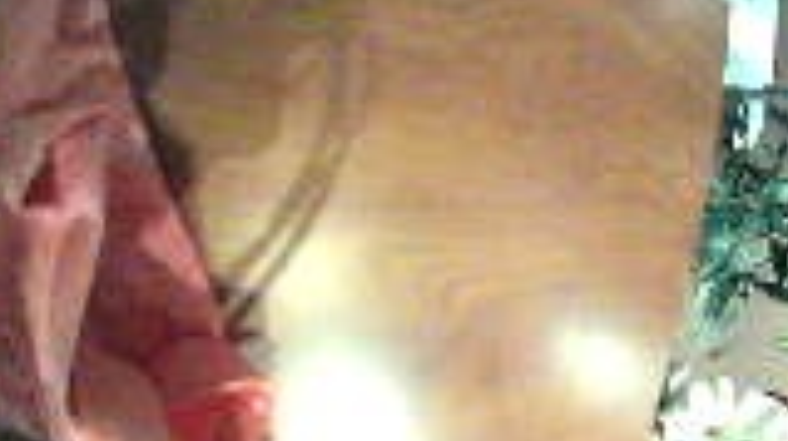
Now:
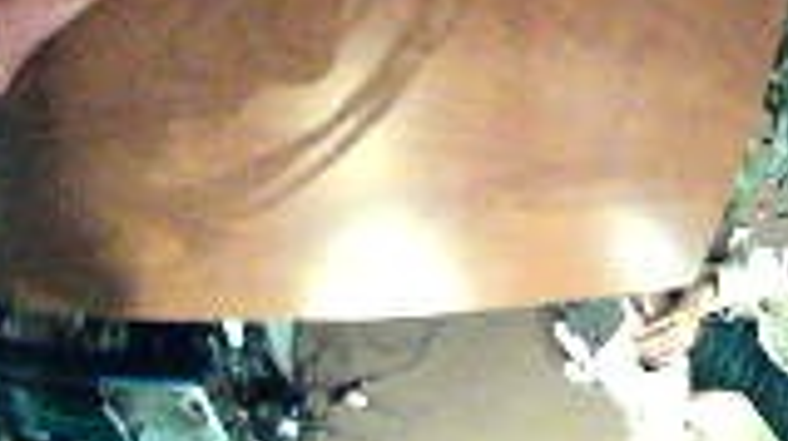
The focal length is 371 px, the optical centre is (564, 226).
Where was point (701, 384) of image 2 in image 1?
out of view
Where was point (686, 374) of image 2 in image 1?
out of view
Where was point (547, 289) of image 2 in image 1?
out of view
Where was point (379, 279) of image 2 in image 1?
out of view
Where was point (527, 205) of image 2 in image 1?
out of view
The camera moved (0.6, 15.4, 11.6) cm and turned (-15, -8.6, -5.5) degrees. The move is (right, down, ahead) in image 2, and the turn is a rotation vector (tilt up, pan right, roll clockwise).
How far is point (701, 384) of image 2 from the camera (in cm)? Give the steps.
Same point in image 1: out of view, so can't triangulate
Estimated depth ≈ 68.9 cm
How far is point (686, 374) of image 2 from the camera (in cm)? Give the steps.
Same point in image 1: out of view, so can't triangulate
Estimated depth ≈ 66.4 cm
